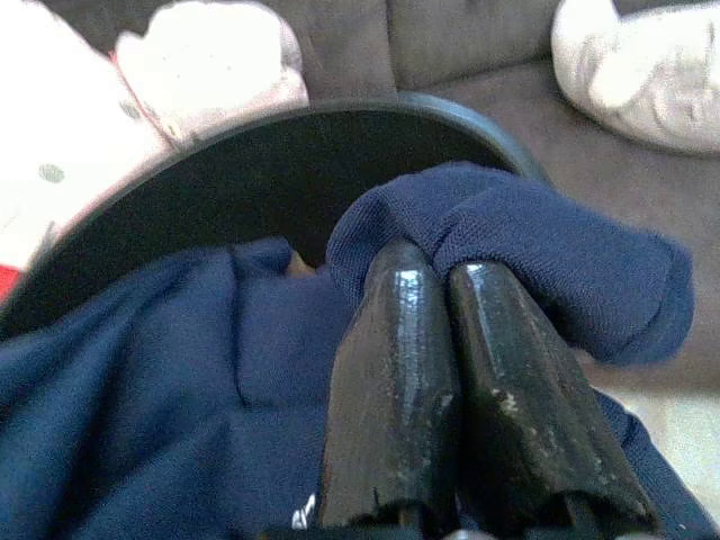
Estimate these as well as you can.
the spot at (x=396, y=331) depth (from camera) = 6.3 cm
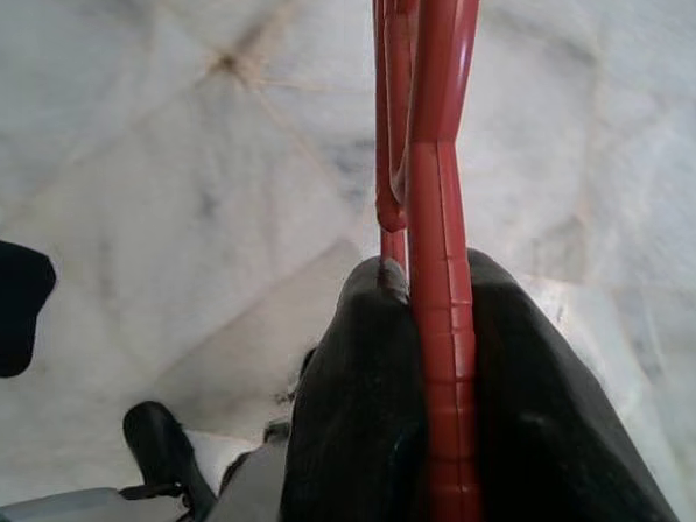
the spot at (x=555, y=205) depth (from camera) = 66.7 cm
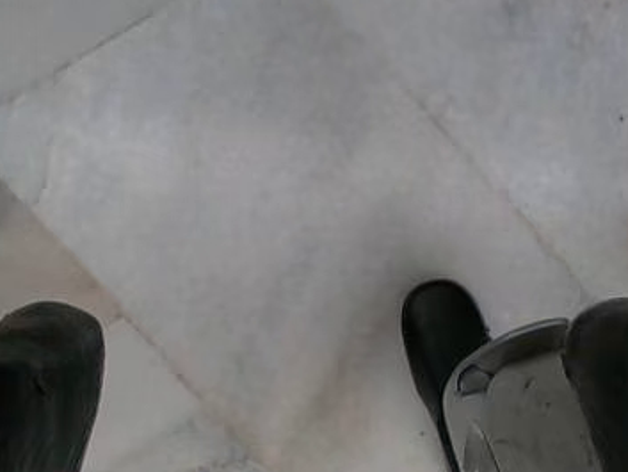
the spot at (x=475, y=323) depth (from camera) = 60.0 cm
